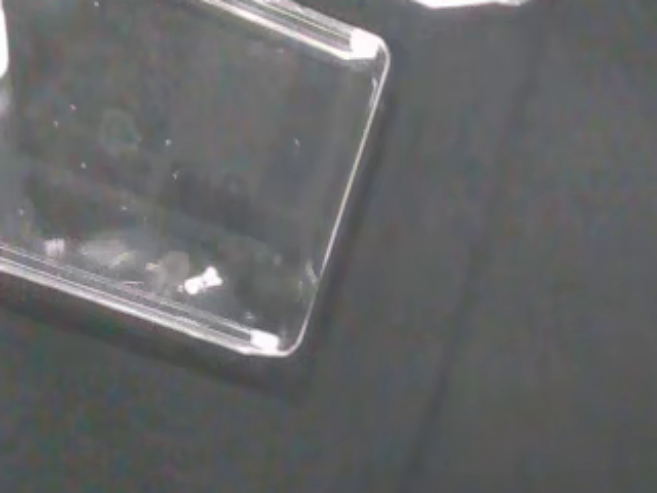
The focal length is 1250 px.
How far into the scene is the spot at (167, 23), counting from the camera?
Close to 347 millimeters.
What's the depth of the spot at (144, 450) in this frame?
315 millimeters, roughly.
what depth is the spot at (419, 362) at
The spot at (419, 362) sits about 335 millimeters away.
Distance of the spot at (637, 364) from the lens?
The camera is 347 millimeters from the spot at (637, 364).
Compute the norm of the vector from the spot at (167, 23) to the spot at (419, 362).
About 113 millimeters, straight-line.
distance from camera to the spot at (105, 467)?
Roughly 312 millimeters from the viewpoint.
